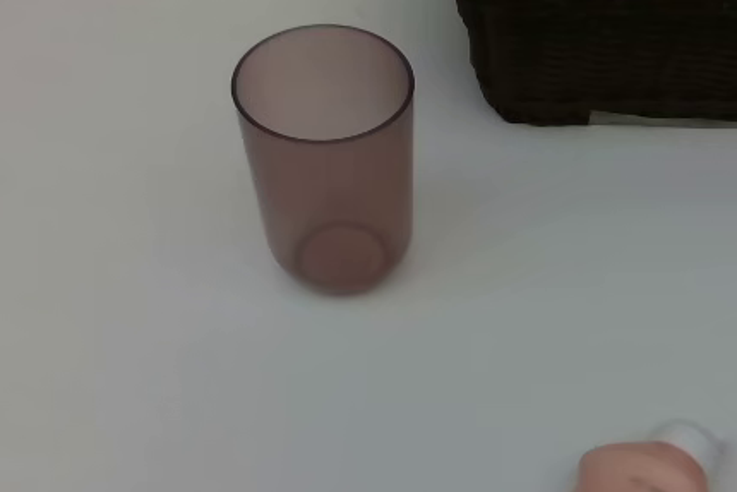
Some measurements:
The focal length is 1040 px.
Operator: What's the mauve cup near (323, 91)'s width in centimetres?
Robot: 6.4
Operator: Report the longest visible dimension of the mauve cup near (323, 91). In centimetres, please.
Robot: 11.0
